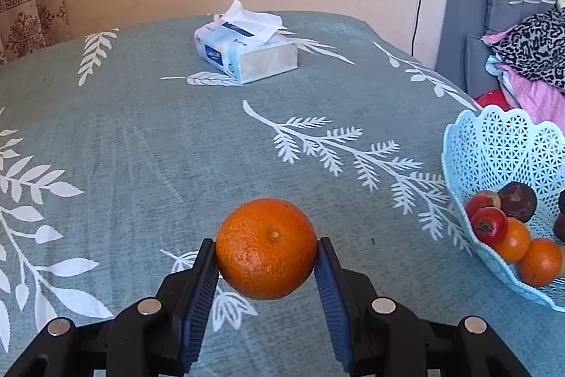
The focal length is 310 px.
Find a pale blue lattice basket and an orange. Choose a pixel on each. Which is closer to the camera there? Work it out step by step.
Pale blue lattice basket: pixel (491, 149), depth ~ 25.1 cm
Orange: pixel (265, 240), depth ~ 10.5 cm
Depths: 10.5 < 25.1
Answer: orange
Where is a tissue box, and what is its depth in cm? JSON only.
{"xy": [225, 45], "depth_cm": 36.7}
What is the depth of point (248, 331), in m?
0.163
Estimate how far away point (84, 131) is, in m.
0.300
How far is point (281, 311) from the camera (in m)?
0.173
